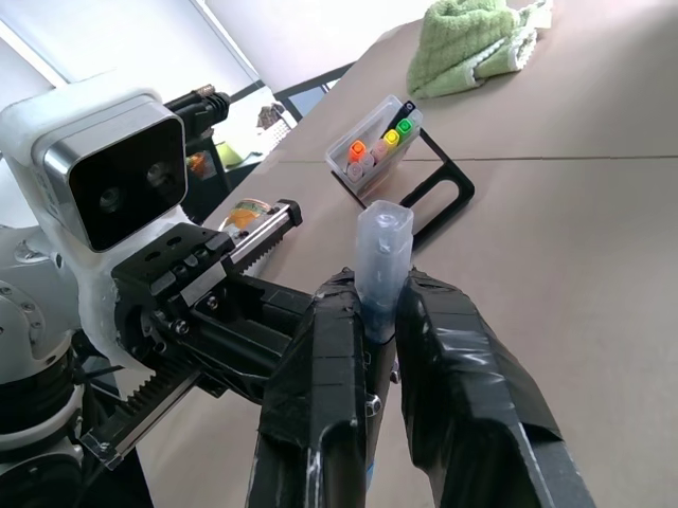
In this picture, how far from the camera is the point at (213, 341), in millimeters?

138 mm

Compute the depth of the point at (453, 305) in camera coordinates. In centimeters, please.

7.5 cm

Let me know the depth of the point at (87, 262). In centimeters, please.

14.9 cm

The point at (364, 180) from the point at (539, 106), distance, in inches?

6.4 in

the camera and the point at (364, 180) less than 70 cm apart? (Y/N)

Y

